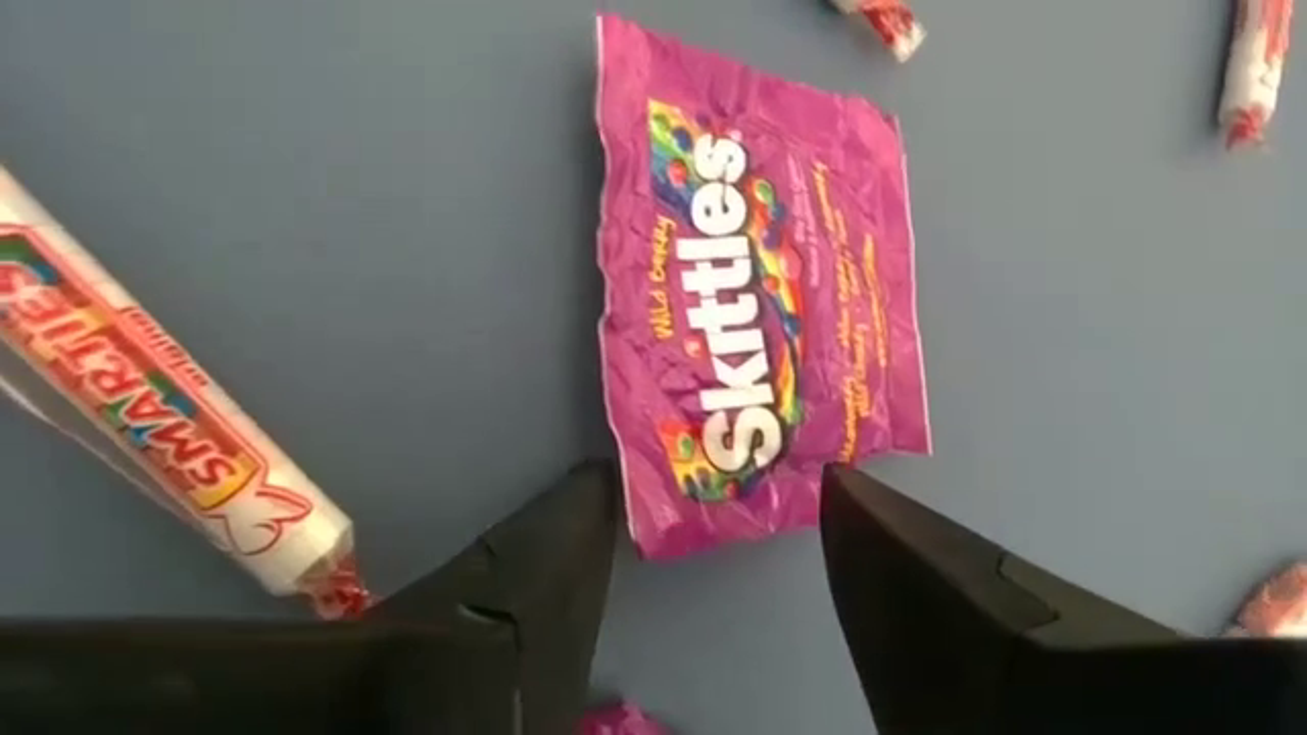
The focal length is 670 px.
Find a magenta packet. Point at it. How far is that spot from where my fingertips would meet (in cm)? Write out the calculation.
Where the fingertips would meet: pixel (721, 484), depth: about 10.9 cm
Magenta packet: pixel (760, 344), depth: about 11.4 cm
Forward = object depth - fingertip depth = 11.4 - 10.9 = 0.5 cm
Right of the fingertips: about 0.7 cm
Down from the fingertips: about -2.3 cm
Total distance = sqrt(forward^2 + right^2 + down^2) = sqrt(0.5^2 + 0.7^2 + (-2.3)^2) = 2.5 cm
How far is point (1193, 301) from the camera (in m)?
0.186
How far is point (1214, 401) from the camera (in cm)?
19.0
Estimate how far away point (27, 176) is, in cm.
7.7
